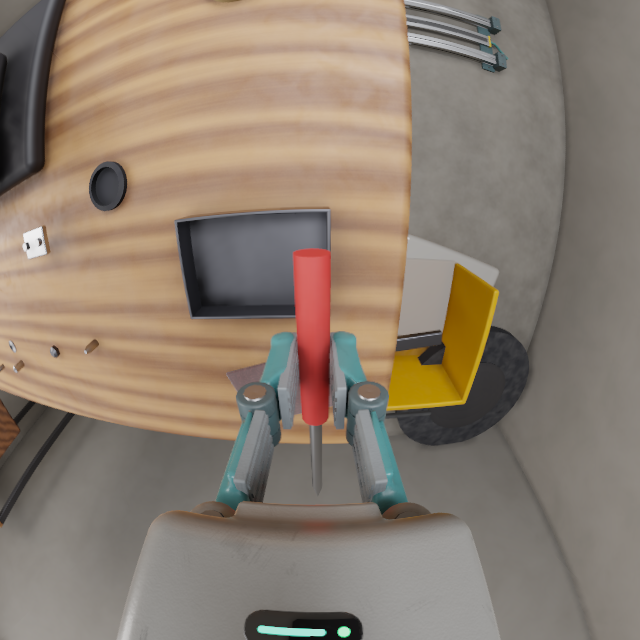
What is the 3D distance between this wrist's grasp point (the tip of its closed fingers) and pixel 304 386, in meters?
0.014

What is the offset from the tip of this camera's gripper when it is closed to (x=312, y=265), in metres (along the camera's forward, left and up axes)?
(-0.023, 0.000, 0.045)

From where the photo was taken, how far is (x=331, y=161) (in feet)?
0.742

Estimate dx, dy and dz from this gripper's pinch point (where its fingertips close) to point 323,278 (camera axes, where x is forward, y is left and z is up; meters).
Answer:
(-0.019, -0.004, 0.040)

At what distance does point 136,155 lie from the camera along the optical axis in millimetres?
212

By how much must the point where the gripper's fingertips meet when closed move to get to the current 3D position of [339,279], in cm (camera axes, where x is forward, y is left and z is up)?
(14.3, -2.2, 6.4)

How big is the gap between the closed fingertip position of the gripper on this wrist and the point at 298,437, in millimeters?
291

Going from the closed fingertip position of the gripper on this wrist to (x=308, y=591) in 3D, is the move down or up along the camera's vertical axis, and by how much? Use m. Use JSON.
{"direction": "down", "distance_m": 0.023}

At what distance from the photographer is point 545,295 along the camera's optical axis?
110.6cm

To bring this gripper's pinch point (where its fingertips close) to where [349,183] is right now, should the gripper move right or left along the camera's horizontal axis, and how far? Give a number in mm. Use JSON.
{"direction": "right", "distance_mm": 30}

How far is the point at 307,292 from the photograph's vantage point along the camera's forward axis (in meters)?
0.117

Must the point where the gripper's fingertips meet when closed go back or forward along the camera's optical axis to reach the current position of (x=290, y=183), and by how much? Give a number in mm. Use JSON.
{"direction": "forward", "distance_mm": 101}

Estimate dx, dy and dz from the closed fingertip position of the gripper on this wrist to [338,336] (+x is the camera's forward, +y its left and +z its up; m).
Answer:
(0.000, -0.012, 0.015)

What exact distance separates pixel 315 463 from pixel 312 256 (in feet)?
0.460

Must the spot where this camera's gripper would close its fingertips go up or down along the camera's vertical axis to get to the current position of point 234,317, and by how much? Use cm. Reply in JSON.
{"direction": "up", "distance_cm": 2.6}

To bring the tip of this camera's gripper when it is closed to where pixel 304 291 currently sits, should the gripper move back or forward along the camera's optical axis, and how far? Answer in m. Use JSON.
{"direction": "back", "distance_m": 0.018}

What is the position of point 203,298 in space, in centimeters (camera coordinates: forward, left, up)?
(28.2, 12.4, 2.3)

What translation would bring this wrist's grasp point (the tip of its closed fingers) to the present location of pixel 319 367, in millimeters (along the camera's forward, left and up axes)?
(0, -3, 1)
